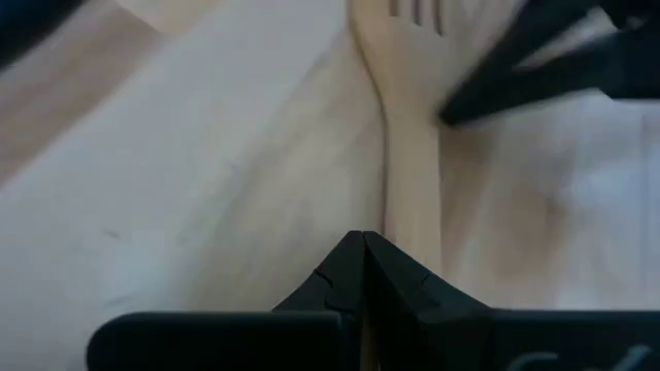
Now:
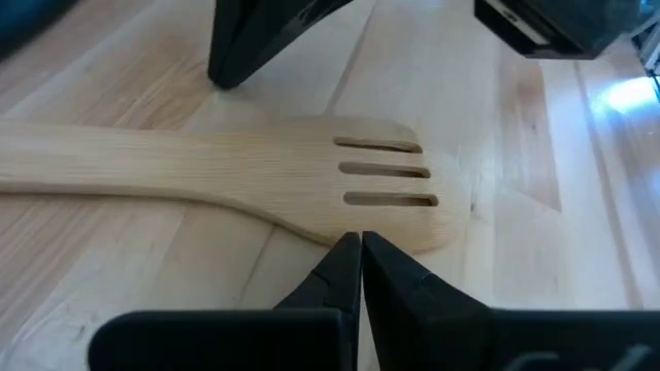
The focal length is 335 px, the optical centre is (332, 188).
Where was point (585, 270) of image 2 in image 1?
out of view
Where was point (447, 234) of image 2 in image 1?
out of view
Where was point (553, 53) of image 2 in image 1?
moved
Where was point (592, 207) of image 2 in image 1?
out of view
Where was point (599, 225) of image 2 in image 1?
out of view
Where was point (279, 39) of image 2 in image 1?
moved
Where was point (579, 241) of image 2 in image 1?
out of view
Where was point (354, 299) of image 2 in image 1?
on the gripper
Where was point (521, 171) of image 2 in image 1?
out of view
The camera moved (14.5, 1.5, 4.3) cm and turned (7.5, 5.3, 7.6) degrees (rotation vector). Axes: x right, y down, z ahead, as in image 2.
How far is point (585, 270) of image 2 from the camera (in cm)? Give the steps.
In image 1: out of view, so can't triangulate
Depth ≈ 15.7 cm
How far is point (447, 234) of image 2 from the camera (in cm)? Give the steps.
In image 1: out of view, so can't triangulate
Depth ≈ 13.3 cm
